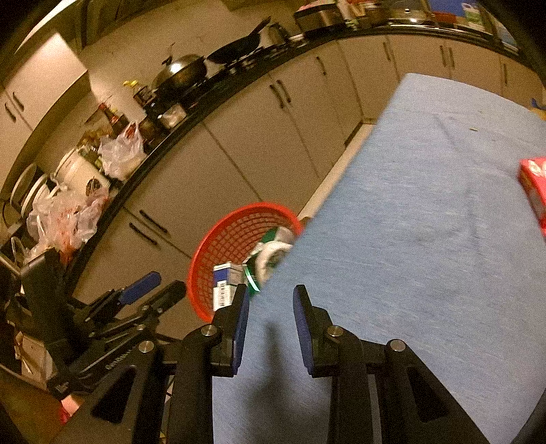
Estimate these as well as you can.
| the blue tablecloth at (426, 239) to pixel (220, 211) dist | 30.0 inches |
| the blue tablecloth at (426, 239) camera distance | 5.2 inches |
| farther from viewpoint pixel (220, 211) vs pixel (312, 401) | pixel (220, 211) |
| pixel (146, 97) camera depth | 22.1 inches |
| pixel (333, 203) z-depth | 7.7 inches |
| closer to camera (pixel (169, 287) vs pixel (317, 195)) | pixel (169, 287) |
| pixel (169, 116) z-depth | 23.0 inches |
